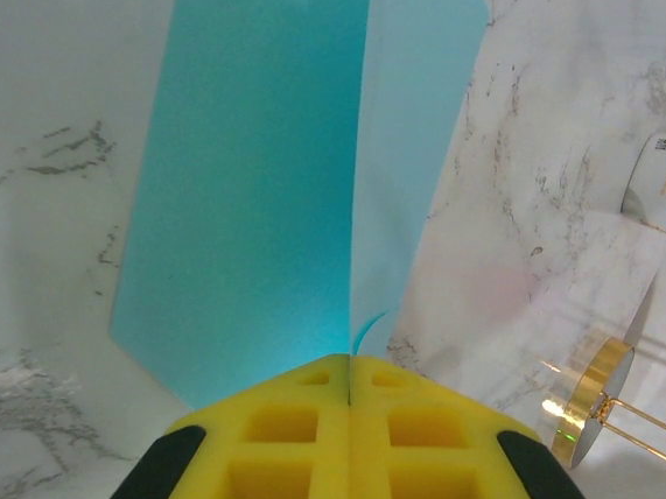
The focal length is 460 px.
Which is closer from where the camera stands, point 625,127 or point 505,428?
point 505,428

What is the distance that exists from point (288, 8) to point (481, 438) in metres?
0.086

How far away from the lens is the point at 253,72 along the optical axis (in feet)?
0.303

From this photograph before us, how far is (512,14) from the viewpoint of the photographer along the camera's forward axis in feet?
0.491

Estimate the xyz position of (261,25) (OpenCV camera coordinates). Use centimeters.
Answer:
(-1.4, -4.5, 9.0)

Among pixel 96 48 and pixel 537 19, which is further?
pixel 537 19

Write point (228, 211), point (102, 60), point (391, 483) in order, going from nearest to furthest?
point (391, 483), point (102, 60), point (228, 211)

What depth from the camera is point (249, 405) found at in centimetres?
7.1

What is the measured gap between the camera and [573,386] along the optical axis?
1.459 feet

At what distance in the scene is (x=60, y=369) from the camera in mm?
91

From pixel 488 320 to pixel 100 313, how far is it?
188 mm

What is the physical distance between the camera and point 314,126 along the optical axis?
0.106 metres

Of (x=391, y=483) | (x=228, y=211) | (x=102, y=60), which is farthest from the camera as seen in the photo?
(x=228, y=211)

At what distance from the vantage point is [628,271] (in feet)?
1.410

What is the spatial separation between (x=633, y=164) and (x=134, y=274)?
34.1 centimetres

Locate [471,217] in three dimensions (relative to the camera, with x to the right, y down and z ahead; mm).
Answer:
(55, -13, 180)

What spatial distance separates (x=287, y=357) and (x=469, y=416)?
72mm

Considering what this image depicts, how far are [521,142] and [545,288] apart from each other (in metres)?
0.122

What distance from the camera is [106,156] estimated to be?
0.269 ft

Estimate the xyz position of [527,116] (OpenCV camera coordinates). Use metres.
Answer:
(0.080, -0.055, 0.182)

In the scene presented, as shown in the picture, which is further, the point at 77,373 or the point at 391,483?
the point at 77,373

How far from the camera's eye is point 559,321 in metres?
0.323
